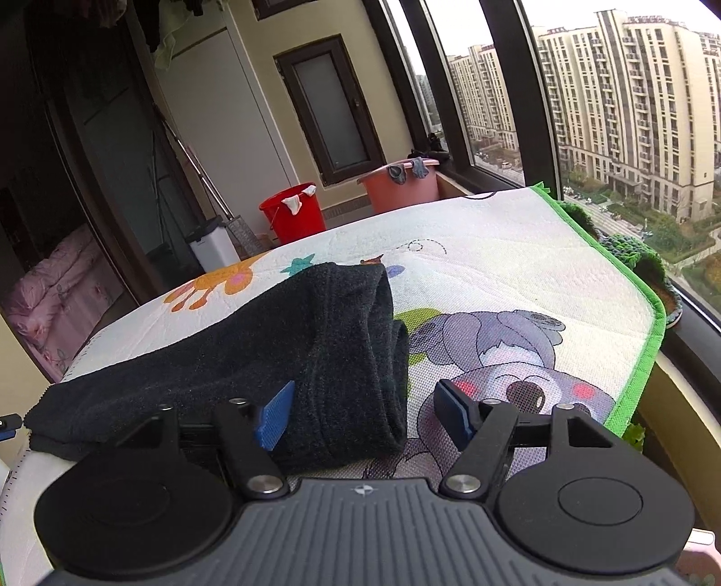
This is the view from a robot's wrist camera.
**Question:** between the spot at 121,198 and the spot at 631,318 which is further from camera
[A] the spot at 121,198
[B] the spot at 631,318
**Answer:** [A]

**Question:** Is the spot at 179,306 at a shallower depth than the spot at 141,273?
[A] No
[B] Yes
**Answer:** [B]

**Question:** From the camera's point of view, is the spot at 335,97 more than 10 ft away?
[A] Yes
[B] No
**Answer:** [B]

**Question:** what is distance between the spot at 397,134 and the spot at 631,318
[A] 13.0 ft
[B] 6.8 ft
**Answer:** [B]

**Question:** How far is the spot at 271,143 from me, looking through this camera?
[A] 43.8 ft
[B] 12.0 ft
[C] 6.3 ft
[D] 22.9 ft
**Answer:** [C]

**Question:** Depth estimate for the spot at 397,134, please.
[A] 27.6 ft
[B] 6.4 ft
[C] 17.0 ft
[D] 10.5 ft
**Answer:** [B]

